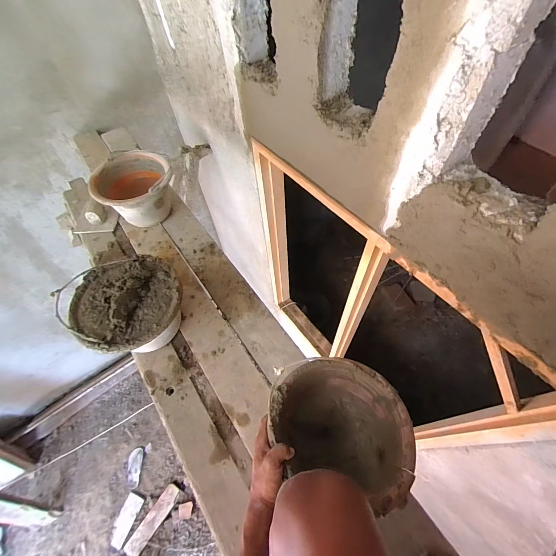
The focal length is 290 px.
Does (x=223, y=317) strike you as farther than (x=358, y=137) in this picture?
Yes

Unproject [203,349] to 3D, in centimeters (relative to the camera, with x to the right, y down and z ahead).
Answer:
(-19.8, 18.9, 75.8)

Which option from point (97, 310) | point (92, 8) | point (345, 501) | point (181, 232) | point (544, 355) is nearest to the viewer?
point (345, 501)

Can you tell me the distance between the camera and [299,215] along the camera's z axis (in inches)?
88.79

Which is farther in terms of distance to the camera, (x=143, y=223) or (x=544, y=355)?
(x=143, y=223)

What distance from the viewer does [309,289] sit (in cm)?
235.8

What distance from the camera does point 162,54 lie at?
4.599 ft

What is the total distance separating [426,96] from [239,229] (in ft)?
5.35

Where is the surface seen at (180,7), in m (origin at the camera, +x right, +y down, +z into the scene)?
(-0.344, -0.950, 1.006)

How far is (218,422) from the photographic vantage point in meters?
0.67

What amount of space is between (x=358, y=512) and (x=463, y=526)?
1.68m

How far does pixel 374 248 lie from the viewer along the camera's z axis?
78.7cm

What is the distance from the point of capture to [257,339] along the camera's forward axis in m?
0.77

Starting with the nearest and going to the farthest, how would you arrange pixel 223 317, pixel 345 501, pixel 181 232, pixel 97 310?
pixel 345 501
pixel 97 310
pixel 223 317
pixel 181 232

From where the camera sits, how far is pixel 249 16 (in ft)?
2.54

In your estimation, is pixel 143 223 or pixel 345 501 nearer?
pixel 345 501

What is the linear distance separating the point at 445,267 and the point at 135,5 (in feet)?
5.67

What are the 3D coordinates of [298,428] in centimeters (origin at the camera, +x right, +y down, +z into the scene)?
(4.0, 29.9, 56.9)

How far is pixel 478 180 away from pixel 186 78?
4.326ft

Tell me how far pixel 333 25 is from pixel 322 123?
0.18 metres

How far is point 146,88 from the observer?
60.15 inches

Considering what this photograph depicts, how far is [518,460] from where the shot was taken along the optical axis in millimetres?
781

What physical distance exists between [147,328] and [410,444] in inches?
22.60
